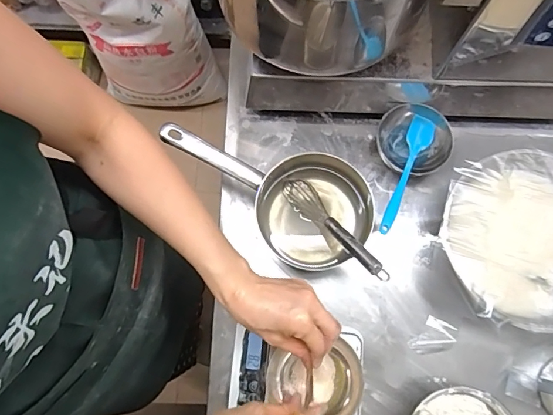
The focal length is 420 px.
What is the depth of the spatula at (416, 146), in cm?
60.3
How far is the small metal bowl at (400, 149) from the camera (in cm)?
64.5
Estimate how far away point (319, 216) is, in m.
0.549
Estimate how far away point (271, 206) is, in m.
0.551
